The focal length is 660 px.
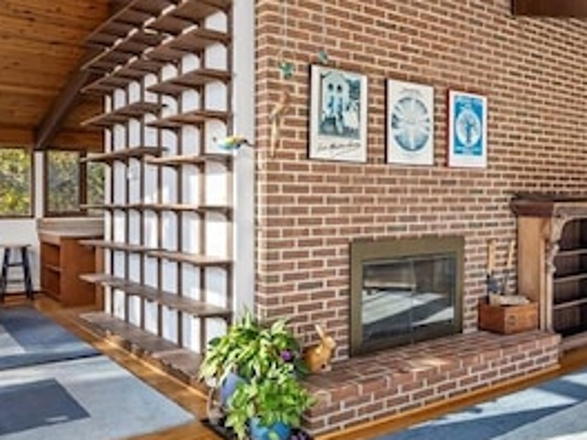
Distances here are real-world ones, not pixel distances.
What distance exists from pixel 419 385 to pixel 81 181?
23.2 feet

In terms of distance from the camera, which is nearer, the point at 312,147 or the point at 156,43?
the point at 312,147

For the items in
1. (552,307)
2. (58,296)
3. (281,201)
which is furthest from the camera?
(58,296)

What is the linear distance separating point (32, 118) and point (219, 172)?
545 centimetres

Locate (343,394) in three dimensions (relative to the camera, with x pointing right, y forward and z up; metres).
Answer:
(0.31, 3.87, -1.01)

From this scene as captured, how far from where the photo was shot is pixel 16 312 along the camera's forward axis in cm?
836

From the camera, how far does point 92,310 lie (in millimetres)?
8298

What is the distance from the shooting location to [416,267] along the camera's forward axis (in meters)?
4.81

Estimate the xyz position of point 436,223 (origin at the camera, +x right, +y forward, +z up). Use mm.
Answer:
(1094, 4893, -26)

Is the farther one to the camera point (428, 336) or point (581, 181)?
point (581, 181)

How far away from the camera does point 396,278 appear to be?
471 cm

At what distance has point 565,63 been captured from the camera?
19.0ft

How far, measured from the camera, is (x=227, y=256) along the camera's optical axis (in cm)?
440

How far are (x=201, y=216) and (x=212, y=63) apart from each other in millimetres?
1059

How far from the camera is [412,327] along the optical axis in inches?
188

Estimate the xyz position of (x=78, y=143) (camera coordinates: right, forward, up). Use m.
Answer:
(-2.74, 9.76, 1.04)

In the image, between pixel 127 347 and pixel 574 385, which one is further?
pixel 127 347

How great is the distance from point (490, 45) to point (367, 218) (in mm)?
1893

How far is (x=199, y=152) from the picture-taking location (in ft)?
16.2

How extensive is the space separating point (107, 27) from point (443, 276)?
3.49m

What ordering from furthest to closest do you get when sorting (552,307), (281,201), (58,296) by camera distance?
1. (58,296)
2. (552,307)
3. (281,201)

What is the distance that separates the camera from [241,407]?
3653mm

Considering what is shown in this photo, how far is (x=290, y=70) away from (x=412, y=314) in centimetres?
195
